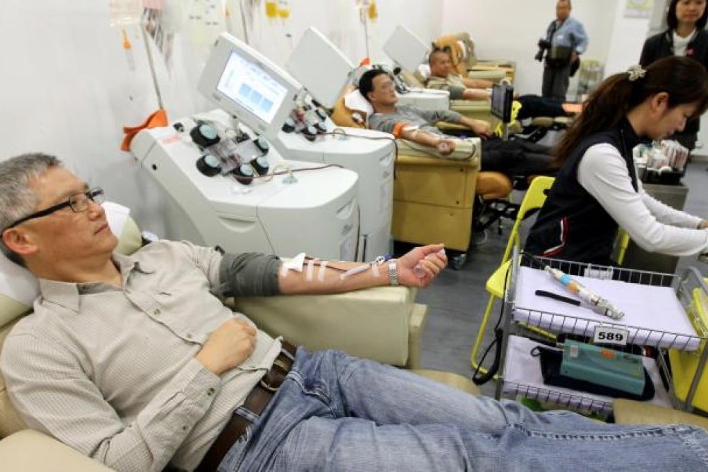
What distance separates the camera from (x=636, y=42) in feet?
17.6

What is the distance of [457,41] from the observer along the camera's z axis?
510 cm

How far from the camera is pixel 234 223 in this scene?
1541 mm

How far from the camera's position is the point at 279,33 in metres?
2.64

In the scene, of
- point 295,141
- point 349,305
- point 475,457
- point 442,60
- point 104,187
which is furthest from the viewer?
point 442,60

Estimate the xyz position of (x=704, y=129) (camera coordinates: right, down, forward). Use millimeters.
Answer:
(3553, -1079, 4645)

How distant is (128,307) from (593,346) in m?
1.28

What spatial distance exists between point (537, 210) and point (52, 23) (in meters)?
1.90

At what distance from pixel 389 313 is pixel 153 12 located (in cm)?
149

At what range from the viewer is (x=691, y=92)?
1.35m

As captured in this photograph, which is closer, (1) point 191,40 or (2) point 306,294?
(2) point 306,294

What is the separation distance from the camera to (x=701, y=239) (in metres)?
1.40

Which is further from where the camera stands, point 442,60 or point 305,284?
point 442,60

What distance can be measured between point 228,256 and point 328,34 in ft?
7.84

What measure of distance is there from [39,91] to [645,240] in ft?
6.22

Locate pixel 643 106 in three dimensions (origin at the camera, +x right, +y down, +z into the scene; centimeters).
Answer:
(92, -41, 145)

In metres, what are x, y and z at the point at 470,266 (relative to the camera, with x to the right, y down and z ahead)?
(0.70, 0.19, 2.76)

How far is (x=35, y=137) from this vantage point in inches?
54.1

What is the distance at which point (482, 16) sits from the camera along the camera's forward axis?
22.1 ft

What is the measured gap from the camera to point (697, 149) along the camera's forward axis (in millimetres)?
4668

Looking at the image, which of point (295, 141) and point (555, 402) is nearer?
point (555, 402)

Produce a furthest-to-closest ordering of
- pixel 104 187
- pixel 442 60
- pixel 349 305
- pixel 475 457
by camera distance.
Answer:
1. pixel 442 60
2. pixel 104 187
3. pixel 349 305
4. pixel 475 457

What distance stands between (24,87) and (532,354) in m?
1.72
